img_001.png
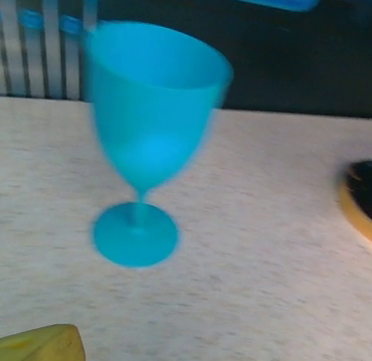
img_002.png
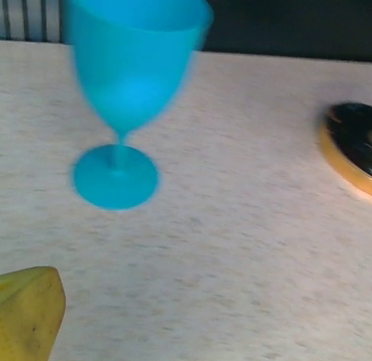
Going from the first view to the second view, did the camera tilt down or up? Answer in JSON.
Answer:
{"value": "down"}
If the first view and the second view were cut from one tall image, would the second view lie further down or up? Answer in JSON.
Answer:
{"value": "down"}
